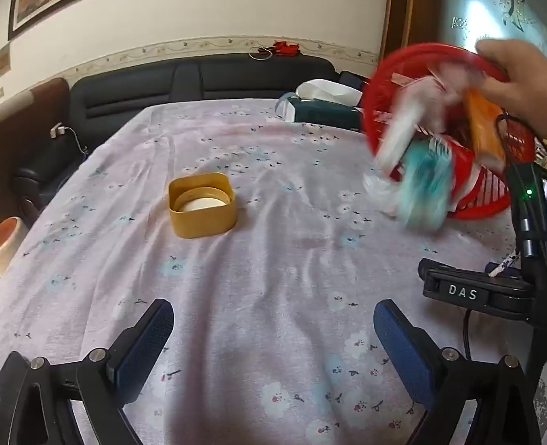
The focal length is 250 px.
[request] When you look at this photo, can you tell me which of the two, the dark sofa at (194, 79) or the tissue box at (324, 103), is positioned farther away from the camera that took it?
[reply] The dark sofa.
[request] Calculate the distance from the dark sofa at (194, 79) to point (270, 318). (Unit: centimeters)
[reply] 145.4 cm.
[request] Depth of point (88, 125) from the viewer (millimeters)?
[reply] 1173 mm.
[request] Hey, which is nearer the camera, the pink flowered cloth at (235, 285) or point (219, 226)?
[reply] The pink flowered cloth at (235, 285).
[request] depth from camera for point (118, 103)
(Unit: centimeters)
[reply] 119.3 cm.
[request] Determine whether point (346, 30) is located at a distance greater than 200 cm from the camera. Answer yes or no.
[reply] No.
